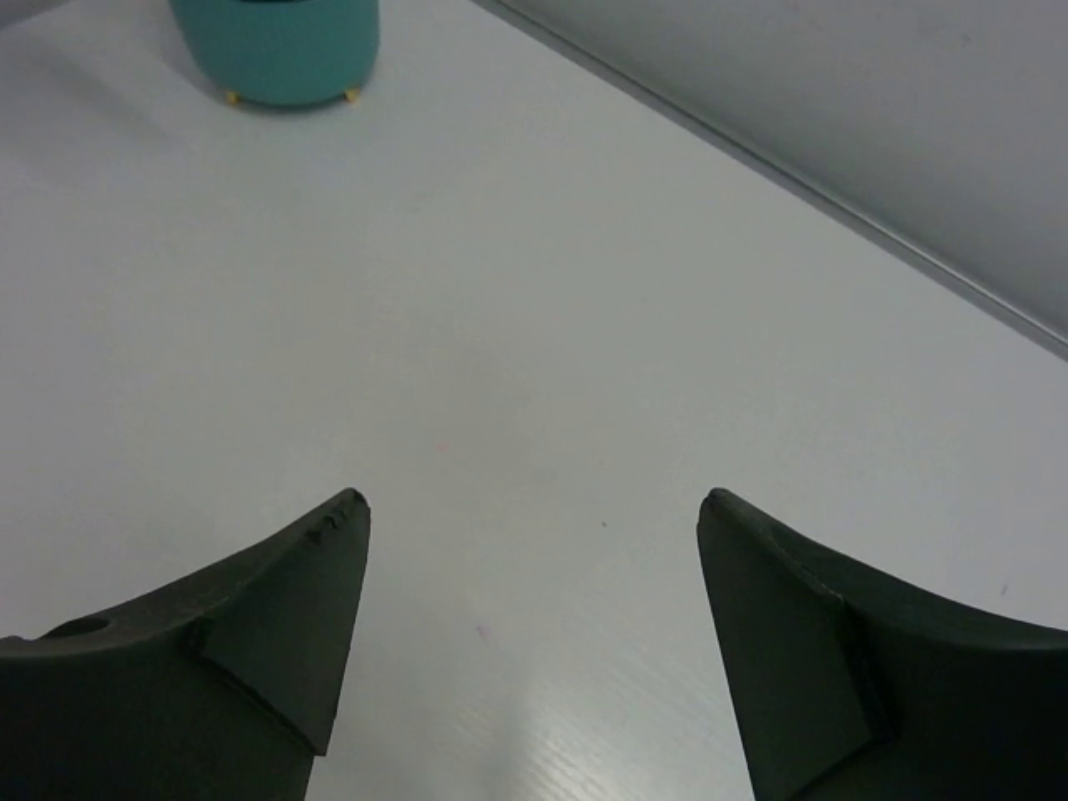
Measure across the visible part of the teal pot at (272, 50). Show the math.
True size ~ 13.0 cm
Edge pixels: (192, 53), (376, 53)
Apparent size = 376 - 192 = 184 px
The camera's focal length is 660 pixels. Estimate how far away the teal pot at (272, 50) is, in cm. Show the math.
Depth = focal length * true size / apparent size = 660 * 13.0 / 184 = 46.6 cm
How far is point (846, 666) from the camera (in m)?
0.078
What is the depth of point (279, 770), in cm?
9.7
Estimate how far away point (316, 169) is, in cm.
48.4
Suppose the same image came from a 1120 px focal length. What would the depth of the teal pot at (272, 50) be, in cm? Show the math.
Depth = focal length * true size / apparent size = 1120 * 13.0 / 184 = 79.1 cm
